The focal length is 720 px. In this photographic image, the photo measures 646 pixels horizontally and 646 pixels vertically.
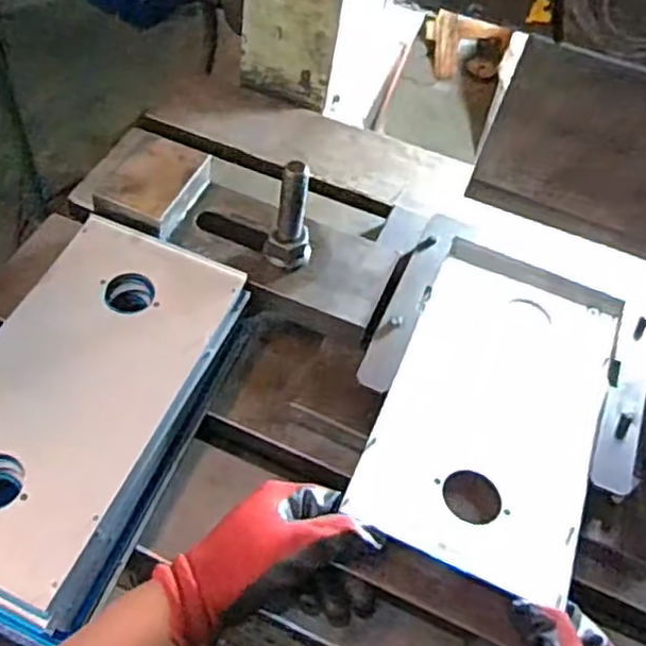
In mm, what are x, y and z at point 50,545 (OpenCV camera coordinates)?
(-168, 137, 431)

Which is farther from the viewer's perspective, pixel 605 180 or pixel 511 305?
pixel 511 305

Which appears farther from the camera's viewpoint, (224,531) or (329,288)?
(329,288)

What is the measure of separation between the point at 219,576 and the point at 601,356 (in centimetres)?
34.5

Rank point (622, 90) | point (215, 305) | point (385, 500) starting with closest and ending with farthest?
1. point (622, 90)
2. point (385, 500)
3. point (215, 305)

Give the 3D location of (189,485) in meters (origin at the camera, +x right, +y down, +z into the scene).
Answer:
(-0.100, 0.121, 0.531)

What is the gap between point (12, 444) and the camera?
1.553 ft

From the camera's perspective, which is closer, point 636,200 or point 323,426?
point 636,200

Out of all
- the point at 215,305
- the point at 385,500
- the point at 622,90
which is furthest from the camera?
the point at 215,305

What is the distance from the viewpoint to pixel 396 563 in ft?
1.508

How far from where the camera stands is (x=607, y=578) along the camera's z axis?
0.533 meters

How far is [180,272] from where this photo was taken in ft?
1.853

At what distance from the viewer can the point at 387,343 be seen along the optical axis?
1.821ft

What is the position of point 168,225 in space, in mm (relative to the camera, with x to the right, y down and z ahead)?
(-129, -81, 586)

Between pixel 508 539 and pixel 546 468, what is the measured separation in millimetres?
66

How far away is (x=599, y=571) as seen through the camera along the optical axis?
0.533 metres

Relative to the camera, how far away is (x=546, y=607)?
432 millimetres

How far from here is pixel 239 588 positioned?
0.414m

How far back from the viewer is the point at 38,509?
446 mm

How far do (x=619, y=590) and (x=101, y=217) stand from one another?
485mm

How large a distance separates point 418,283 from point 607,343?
0.154 metres

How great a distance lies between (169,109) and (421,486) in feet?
1.745

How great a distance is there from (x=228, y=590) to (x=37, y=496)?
142 millimetres
